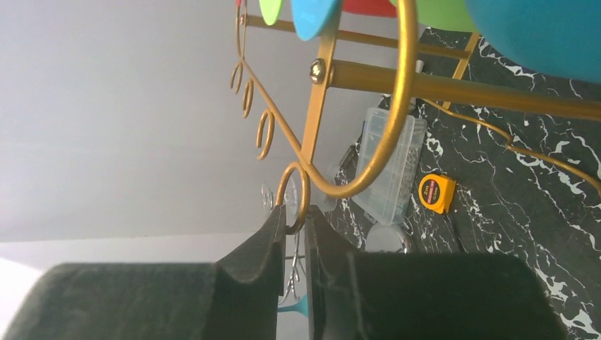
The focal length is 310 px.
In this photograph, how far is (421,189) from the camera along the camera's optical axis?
1.651 ft

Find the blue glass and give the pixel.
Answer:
(539, 36)

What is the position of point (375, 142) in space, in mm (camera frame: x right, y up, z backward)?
(146, 59, -601)

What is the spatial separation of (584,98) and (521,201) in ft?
0.420

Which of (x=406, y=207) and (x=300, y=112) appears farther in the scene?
(x=300, y=112)

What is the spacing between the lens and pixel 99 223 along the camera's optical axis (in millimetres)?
845

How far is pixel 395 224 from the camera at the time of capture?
575 millimetres

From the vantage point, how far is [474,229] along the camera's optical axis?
43.1cm

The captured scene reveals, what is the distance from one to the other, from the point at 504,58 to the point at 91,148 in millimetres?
740

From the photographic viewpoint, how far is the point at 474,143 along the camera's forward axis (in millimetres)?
434

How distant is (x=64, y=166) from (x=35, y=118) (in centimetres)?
13.5

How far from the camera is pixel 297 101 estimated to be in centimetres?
62.3

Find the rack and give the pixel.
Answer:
(294, 192)

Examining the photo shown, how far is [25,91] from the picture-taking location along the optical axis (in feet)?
1.656

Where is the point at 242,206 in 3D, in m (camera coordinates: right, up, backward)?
(-0.171, -0.098, -0.904)

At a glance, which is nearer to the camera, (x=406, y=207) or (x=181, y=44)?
(x=181, y=44)

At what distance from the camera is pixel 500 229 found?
394 millimetres

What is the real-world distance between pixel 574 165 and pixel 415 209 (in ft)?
0.825

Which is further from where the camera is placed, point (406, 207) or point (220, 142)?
point (220, 142)
